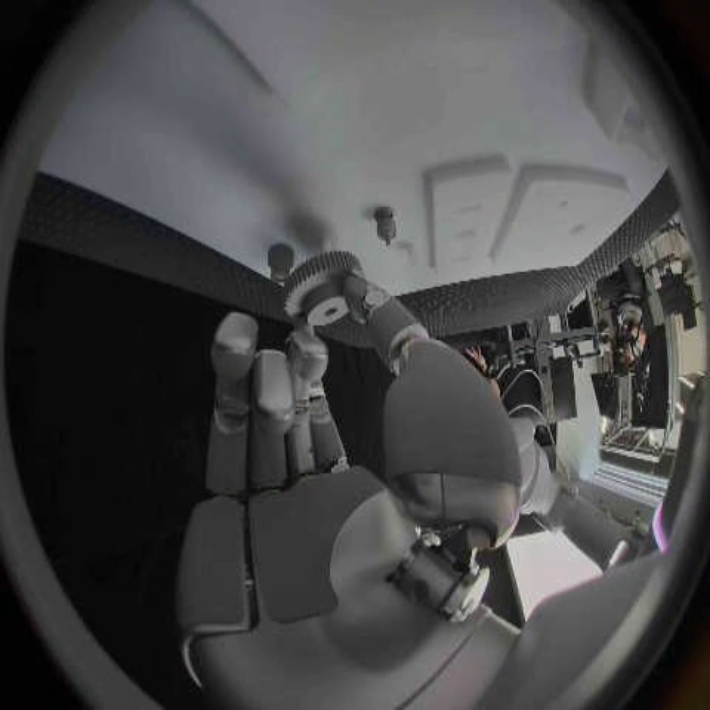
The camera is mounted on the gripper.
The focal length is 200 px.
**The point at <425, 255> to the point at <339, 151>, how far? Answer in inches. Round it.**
They're about 5 in apart.

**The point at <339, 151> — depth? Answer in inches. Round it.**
It's 3 in away.

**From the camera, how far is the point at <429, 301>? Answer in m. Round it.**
0.31 m from the camera.

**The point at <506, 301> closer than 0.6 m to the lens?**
Yes

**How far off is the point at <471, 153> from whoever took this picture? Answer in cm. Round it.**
7 cm, roughly.

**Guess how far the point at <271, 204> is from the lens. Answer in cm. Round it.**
About 11 cm.

